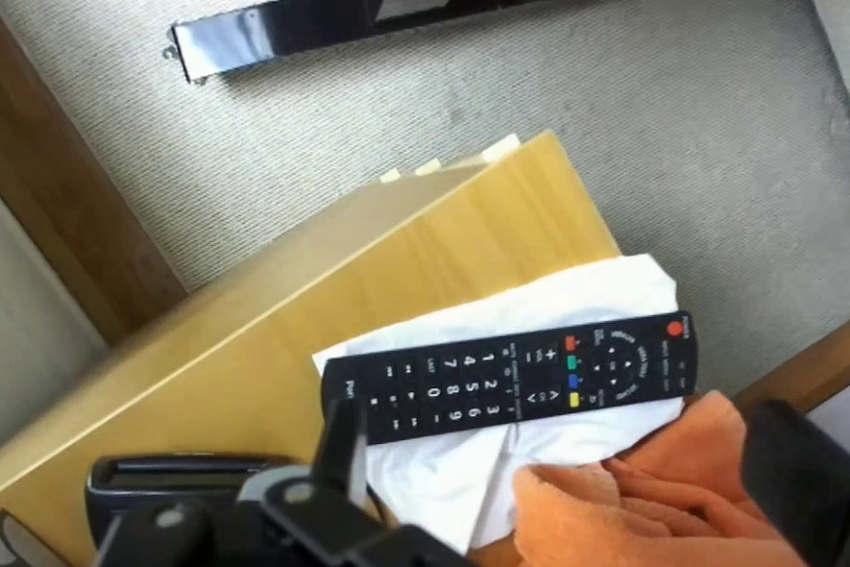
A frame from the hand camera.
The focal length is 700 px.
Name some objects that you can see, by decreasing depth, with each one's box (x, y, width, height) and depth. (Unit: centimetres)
white cloth: [313, 255, 370, 298], 38.9 cm
black remote control: [321, 311, 376, 133], 36.9 cm

